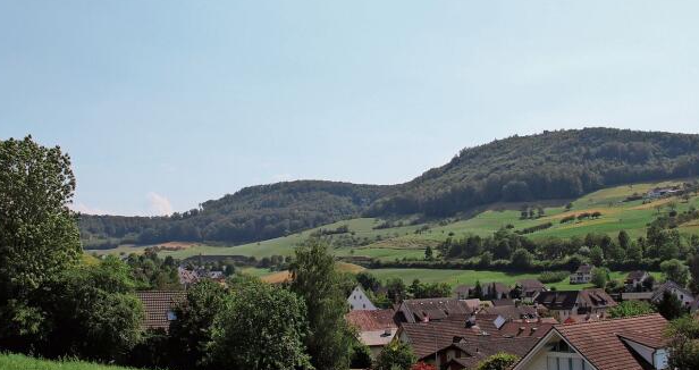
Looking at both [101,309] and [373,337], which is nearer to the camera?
[101,309]

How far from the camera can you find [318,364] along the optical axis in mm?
33072

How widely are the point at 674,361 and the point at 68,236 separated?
2646cm

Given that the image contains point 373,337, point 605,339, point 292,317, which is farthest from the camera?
point 373,337

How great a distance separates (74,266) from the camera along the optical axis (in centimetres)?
3215

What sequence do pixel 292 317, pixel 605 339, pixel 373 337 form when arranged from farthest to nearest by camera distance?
pixel 373 337 > pixel 292 317 > pixel 605 339

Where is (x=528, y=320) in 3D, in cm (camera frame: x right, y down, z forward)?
(1950, 1479, 7372)

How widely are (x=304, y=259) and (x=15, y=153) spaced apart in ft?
47.8

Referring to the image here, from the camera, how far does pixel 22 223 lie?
29.5m

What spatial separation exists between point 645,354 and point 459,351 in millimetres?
18735

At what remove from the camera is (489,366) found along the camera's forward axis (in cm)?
3336

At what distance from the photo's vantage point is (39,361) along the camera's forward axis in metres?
21.5

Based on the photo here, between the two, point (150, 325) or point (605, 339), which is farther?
point (150, 325)

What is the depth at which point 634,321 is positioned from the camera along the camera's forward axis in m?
30.1

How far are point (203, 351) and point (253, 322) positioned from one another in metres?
3.64

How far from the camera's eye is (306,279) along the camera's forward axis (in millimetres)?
34500

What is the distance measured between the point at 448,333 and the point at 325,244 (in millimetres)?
17929

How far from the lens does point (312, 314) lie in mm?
33672

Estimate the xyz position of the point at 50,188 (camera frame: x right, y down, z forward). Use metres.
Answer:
(-14.00, 0.19, 31.66)

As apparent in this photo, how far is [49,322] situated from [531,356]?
20571mm

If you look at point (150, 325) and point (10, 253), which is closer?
point (10, 253)

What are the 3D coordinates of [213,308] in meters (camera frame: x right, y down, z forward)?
(-6.66, 6.05, 33.25)

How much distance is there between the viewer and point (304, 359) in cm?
3125
